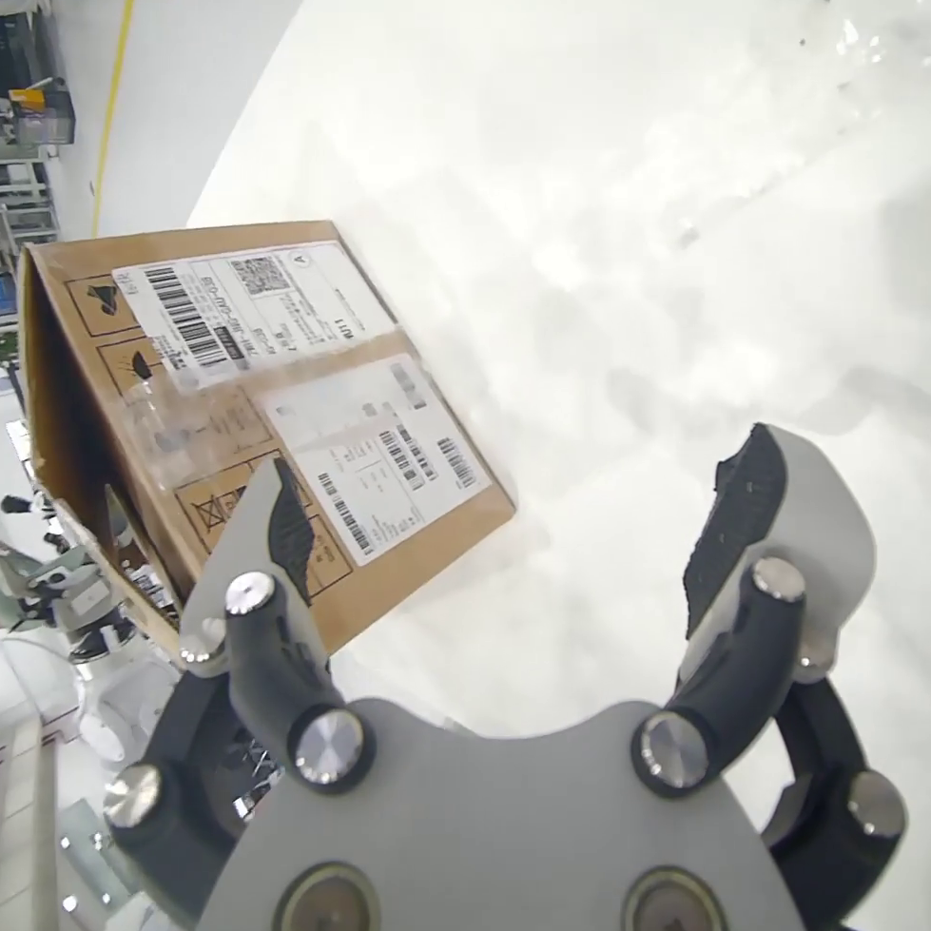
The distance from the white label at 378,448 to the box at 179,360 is 10.2 cm.
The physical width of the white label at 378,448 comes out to 9.0 cm.
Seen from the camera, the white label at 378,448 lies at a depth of 24.8 cm.
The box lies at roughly 21.3 cm from the camera.
